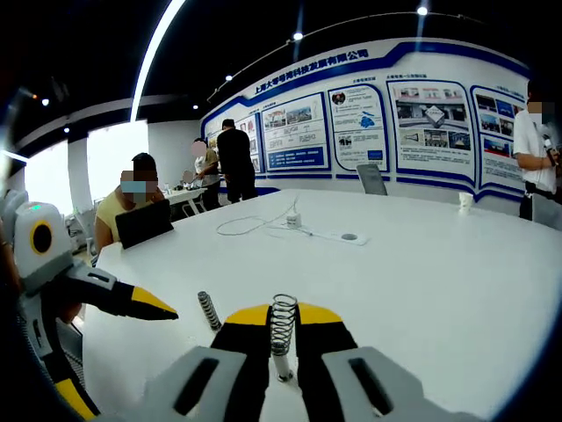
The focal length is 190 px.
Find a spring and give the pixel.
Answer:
[281,321]

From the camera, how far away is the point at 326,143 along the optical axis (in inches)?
86.08

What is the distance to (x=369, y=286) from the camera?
25.2cm

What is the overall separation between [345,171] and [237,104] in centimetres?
249.5

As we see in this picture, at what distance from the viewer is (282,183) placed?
9.519 ft

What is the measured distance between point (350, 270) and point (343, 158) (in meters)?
2.06

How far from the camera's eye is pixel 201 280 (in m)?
0.30

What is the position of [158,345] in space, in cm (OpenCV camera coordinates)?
(-16.1, 16.3, 15.2)

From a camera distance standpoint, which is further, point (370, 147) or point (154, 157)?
point (154, 157)

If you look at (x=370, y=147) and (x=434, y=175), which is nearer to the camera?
(x=434, y=175)

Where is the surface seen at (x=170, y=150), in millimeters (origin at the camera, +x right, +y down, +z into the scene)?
(-2831, -1667, 3761)

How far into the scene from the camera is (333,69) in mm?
1725

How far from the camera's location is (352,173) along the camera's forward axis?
2081 mm

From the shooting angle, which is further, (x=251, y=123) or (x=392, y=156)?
(x=251, y=123)

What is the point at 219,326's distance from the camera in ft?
0.65

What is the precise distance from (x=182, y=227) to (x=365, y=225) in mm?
654

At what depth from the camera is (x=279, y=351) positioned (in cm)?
11.3

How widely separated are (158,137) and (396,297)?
16.496 ft
